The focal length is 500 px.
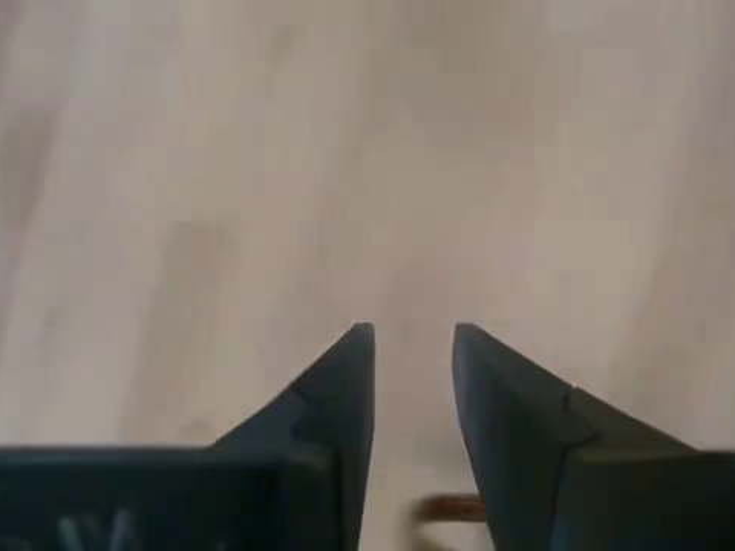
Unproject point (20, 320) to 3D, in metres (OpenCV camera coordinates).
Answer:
(-0.234, 0.031, 0.330)

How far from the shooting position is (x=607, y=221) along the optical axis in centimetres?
28.6

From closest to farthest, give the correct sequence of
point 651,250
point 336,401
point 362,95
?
point 336,401 → point 651,250 → point 362,95

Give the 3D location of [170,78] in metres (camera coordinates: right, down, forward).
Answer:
(-0.130, -0.130, 0.323)

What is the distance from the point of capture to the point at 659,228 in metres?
0.282

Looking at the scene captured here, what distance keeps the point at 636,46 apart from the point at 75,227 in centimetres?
36.8

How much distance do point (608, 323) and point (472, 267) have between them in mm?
83

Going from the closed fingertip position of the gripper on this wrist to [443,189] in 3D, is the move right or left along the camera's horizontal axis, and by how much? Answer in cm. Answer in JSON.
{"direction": "right", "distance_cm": 3.6}

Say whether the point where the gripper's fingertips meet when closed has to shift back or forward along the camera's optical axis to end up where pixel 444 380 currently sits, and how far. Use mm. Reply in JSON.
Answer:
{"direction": "forward", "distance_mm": 185}

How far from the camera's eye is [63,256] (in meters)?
0.328

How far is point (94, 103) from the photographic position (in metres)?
0.329

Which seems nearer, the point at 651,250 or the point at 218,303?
the point at 651,250

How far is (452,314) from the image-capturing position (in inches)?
11.62

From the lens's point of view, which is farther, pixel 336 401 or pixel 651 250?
pixel 651 250

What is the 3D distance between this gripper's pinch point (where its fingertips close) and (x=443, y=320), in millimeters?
190

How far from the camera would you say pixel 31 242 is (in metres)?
0.331

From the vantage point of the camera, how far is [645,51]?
0.287 m

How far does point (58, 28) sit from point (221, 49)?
0.396 feet

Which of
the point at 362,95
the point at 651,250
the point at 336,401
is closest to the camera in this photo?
the point at 336,401

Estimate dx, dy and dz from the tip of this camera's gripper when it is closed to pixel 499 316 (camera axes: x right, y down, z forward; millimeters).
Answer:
(68, 6, 182)

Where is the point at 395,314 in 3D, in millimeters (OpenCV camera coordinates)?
(17, 23, 299)

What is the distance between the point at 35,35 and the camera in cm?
33.6

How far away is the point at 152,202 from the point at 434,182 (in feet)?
0.597

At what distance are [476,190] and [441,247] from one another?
0.040 meters

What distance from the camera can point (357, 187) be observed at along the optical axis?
0.305 m

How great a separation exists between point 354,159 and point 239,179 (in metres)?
0.075
